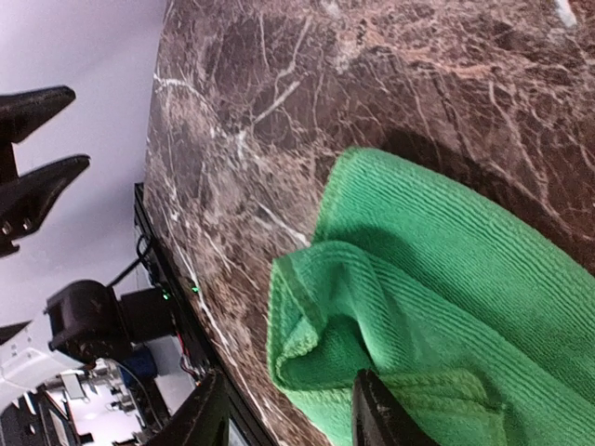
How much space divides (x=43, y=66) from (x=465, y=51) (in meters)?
0.42

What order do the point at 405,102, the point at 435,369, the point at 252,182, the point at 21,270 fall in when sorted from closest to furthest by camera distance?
the point at 435,369 → the point at 405,102 → the point at 252,182 → the point at 21,270

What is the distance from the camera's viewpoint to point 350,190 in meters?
0.11

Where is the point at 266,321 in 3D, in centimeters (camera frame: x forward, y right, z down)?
(20.8, -1.5, 6.6)

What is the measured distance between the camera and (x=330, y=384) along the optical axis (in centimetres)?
10.1

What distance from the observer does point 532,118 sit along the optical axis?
0.07 meters

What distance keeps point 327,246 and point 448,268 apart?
0.04 m

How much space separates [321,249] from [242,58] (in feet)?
0.47

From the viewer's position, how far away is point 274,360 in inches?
4.44

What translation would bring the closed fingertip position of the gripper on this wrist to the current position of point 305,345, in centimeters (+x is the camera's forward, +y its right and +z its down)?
(1.3, 0.5, -0.9)

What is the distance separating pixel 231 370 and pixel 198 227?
0.14m

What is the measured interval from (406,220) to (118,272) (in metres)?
0.63

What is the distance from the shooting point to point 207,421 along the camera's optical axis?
2.79 inches

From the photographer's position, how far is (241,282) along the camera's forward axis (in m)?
0.23

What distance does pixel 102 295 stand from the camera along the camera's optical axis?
29.8 centimetres

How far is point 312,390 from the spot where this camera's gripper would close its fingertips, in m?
0.01

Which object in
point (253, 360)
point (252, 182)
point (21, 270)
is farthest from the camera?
point (21, 270)

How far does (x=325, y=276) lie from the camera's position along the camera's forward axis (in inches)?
4.15

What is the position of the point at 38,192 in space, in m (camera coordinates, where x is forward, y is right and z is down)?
(0.146, -0.147, -0.018)

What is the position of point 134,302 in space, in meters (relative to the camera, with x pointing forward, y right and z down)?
(0.326, -0.176, 0.089)

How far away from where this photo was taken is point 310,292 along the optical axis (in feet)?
0.34

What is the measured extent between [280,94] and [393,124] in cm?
7.2

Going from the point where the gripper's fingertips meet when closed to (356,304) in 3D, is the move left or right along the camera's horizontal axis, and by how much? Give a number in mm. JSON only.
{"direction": "right", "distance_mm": 22}

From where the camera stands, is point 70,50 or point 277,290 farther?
point 70,50

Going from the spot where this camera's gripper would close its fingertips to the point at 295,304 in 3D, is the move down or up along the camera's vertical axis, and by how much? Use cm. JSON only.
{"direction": "up", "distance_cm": 2.4}

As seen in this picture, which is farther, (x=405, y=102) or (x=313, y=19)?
(x=313, y=19)

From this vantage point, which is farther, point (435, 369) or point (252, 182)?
point (252, 182)
